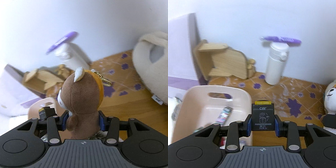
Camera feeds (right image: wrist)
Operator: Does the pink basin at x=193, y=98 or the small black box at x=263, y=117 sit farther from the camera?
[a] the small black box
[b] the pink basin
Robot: [b]
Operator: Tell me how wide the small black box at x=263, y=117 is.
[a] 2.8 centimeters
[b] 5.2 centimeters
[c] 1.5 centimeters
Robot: [a]
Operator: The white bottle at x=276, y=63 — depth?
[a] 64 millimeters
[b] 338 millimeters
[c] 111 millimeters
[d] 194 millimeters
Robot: [b]
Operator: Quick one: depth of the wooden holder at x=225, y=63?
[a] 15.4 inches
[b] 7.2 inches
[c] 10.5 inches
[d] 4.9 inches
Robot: [a]
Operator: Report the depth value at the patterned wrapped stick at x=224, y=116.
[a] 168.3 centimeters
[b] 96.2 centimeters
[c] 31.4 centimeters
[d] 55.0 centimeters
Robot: [c]
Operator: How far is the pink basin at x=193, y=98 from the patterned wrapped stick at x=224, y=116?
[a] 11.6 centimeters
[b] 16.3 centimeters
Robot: [a]
